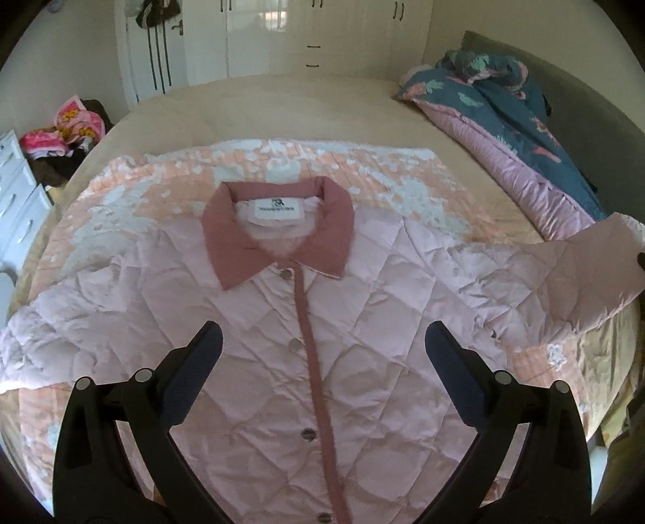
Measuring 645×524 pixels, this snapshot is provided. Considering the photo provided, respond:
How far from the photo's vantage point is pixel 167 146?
55.9 centimetres

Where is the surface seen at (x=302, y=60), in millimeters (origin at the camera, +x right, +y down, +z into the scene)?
(-182, -1847, 1791)

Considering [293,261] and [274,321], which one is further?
[293,261]

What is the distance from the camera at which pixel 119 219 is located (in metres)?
0.373

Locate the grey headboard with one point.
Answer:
[564,76]

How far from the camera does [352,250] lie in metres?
0.337

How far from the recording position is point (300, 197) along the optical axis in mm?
404

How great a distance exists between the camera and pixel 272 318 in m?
0.276

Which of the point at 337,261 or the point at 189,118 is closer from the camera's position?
the point at 337,261

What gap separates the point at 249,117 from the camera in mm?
691

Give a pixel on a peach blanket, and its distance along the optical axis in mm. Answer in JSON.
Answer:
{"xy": [133, 190], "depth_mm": 431}

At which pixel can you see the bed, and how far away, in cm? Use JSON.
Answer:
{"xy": [241, 105], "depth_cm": 76.7}

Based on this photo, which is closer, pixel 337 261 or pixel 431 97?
pixel 337 261

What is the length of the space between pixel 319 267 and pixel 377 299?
0.274 feet

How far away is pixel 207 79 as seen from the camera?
1706mm

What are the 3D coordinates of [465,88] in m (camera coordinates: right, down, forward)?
(0.615, -0.722, 0.751)

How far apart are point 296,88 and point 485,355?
3.861 ft

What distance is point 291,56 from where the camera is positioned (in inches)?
68.37

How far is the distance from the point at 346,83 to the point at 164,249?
4.226 ft

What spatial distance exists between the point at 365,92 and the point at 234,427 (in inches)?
51.28
